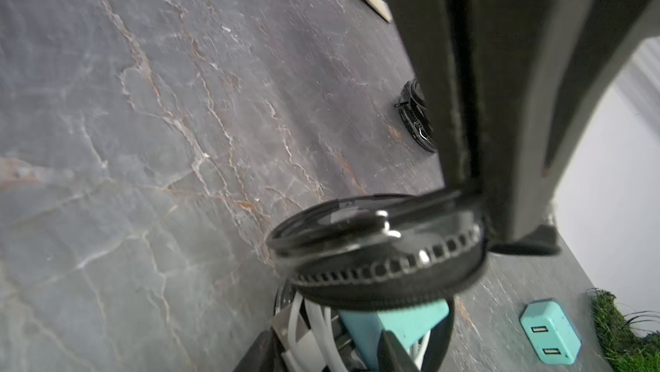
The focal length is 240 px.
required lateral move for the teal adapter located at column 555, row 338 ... Right
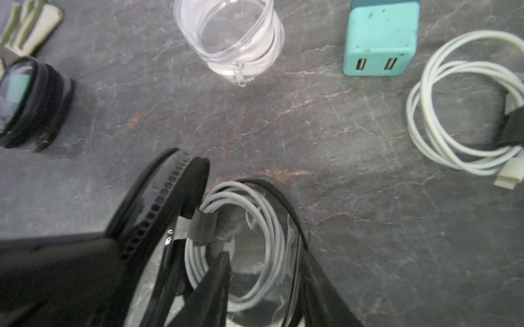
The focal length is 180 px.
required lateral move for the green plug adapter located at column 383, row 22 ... Right
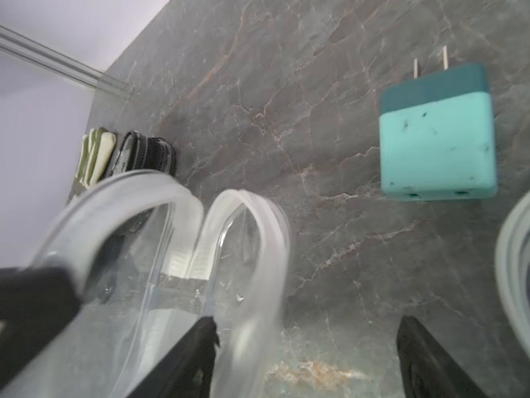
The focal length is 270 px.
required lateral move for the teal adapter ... Right
